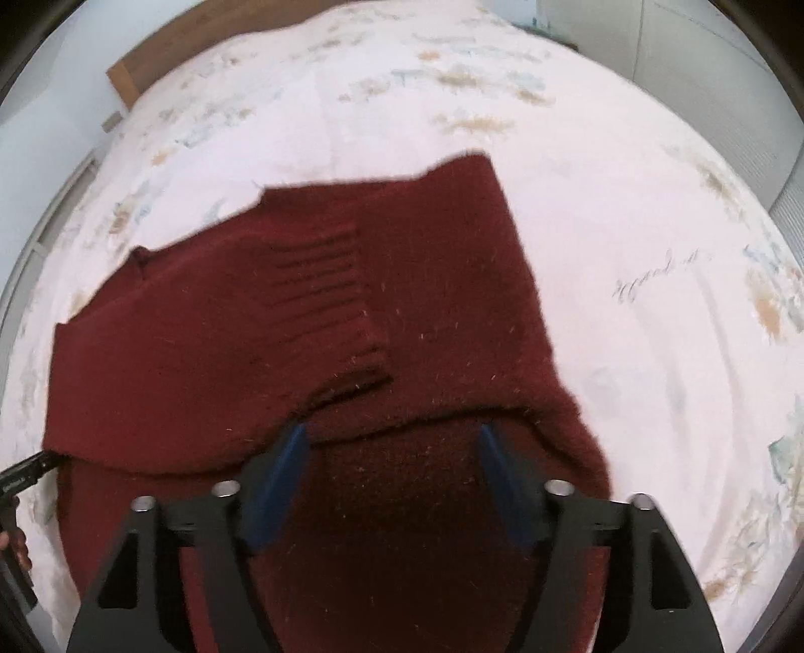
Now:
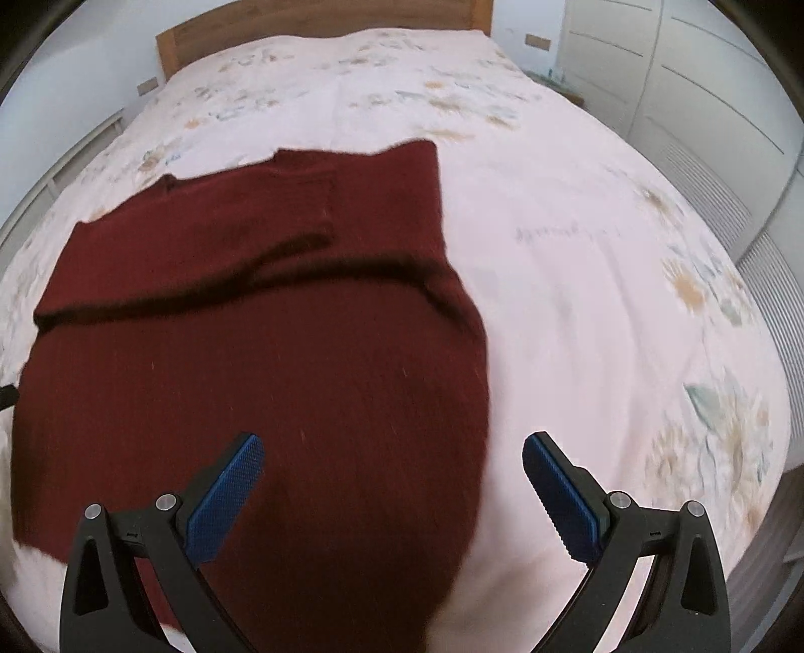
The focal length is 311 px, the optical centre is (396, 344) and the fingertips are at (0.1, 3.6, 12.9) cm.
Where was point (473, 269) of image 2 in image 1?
[585, 373]
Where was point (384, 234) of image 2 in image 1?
[469, 355]
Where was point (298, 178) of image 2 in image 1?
[307, 247]
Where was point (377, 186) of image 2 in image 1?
[430, 252]
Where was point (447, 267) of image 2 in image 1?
[566, 400]
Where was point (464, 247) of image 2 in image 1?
[568, 334]
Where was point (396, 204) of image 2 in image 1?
[472, 291]
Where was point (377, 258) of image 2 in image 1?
[467, 403]
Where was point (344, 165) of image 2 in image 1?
[367, 210]
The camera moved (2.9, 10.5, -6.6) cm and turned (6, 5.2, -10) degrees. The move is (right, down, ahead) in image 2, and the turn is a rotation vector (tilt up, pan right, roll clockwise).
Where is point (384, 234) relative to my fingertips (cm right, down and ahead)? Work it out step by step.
Match in image 1: (469, 355)
Lens distortion: small
Without the rotation = (469, 355) rotated by (-6, -5.2, 10) degrees = (435, 397)
Shift in y = 397 - 234 = 163 px
Pixels from centre = 397 - 344 = 53 px
Depth = (focal length * move down - pixels from centre * move ahead) / shift = (311 * 10.5 - 53 * (-6.6)) / 163 = (3265.5 - (-349.8)) / 163 = 3615.3 / 163 = 22.2 cm
Right of the camera: about -0.9 cm
Down from the camera: about -8.2 cm
Offset = (right, down, depth) - fingertips = (-0.9, -8.2, 22.2) - (0.1, 3.6, 12.9) = (-1.0, -11.8, 9.3) cm
Between the fingers? no
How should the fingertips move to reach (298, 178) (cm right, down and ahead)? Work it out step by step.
Match in image 1: (307, 247)
Lens distortion: too large to triangulate
Estimated depth: about 26.4 cm
Right of the camera: about -9.7 cm
Down from the camera: about -16.4 cm
Offset = (right, down, depth) - fingertips = (-9.7, -16.4, 26.4) - (0.1, 3.6, 12.9) = (-9.8, -20.0, 13.5) cm
Between the fingers? no
